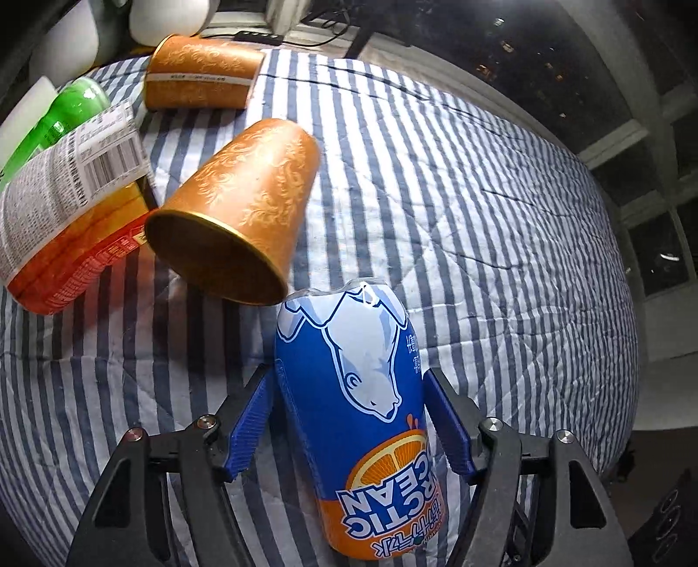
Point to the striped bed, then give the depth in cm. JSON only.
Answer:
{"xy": [458, 218], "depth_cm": 21.9}

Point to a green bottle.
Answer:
[57, 120]

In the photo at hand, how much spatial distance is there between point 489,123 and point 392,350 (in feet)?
1.279

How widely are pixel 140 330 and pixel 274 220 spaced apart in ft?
0.340

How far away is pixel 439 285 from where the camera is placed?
192 mm

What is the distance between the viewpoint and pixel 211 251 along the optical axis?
0.427ft

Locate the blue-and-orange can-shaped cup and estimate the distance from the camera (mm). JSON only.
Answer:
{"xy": [356, 419], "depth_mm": 91}

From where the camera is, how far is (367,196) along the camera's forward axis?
189 mm

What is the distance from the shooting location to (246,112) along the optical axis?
17.3cm

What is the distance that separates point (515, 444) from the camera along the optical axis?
0.061m

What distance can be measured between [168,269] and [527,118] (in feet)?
2.416

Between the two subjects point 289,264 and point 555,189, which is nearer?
point 289,264

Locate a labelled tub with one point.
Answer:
(74, 205)

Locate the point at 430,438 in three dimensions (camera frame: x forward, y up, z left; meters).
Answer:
(0.161, -0.097, -0.056)

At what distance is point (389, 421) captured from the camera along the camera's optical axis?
0.092 meters

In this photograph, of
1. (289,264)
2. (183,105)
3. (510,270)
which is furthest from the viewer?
(510,270)

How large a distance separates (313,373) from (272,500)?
98 millimetres

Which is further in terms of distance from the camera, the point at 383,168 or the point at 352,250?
the point at 383,168

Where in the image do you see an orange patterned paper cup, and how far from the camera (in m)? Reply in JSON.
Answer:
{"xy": [238, 210], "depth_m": 0.085}

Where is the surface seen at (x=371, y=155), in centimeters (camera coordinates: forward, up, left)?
(20.2, 11.8, -1.7)

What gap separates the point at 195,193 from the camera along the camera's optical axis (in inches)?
3.19

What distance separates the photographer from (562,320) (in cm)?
24.8
